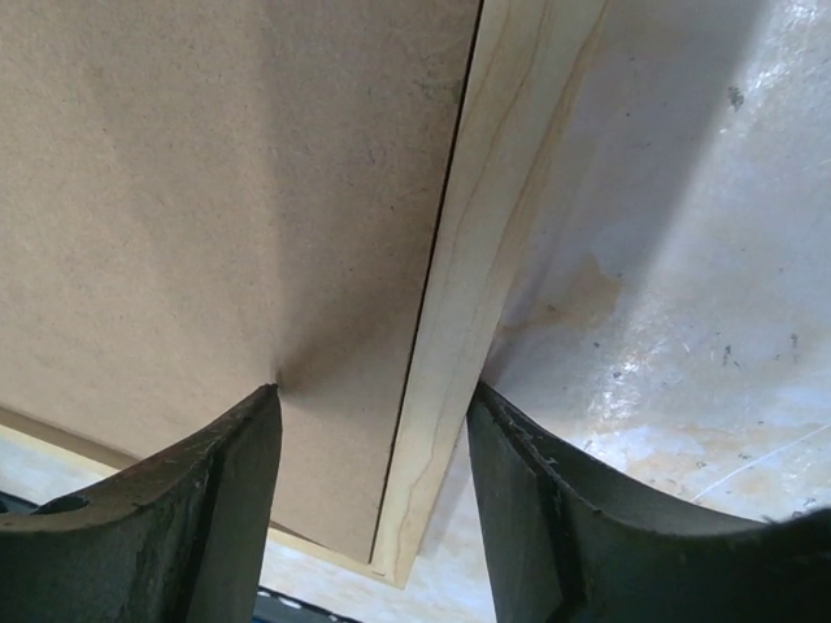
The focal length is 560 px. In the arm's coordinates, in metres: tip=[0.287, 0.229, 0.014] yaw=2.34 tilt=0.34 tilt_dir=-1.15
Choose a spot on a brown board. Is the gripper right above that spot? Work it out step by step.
Brown board: pixel (142, 174)
Spot straight below the gripper: (376, 386)
Offset right in the image ≈ -0.056 m
Offset up in the image ≈ 0.053 m
Image right, in the arm's axes = (cos(yaw), sin(yaw)) = (cos(2.34), sin(2.34)) = (-0.696, 0.718)
Image up, in the arm's axes = (-sin(yaw), cos(yaw)) = (-0.718, -0.696)
Move = offset right · image right + offset up · image up = -0.056 · (-0.696, 0.718) + 0.053 · (-0.718, -0.696) = (0.001, -0.077) m
Target = tip + move = (0.287, 0.229) + (0.001, -0.077) = (0.288, 0.152) m
Distance to move = √(0.001² + (-0.077)²) = 0.077 m
Lined up (within 0.02 m)? 0.077 ≥ 0.02, so no
